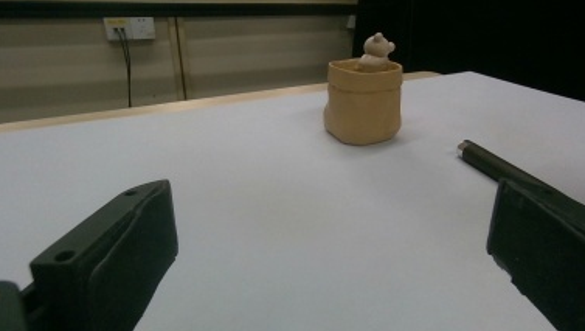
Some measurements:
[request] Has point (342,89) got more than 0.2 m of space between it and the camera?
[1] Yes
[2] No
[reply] 1
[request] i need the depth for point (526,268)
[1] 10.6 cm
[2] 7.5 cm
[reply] 2
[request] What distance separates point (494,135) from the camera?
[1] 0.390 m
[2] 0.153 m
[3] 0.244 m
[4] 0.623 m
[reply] 1
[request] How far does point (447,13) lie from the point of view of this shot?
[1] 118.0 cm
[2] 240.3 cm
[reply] 1
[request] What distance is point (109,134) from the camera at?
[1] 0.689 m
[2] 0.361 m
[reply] 2
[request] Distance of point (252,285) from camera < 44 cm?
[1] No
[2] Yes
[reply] 2
